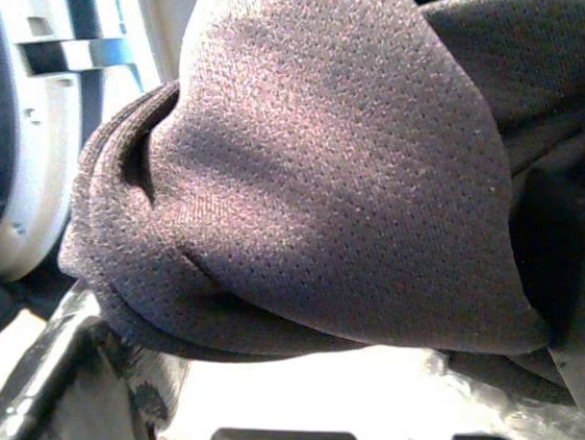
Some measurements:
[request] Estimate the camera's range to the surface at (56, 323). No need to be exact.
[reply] Approx. 64 millimetres.
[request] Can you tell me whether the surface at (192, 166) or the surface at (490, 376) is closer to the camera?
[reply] The surface at (192, 166).
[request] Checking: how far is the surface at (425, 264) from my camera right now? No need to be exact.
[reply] Approx. 57 millimetres.
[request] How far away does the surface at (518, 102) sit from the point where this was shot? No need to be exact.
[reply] Approx. 62 millimetres.
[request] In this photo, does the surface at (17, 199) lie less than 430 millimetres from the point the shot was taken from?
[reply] Yes.
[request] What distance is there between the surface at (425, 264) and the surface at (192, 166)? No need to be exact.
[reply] Approx. 35 millimetres.
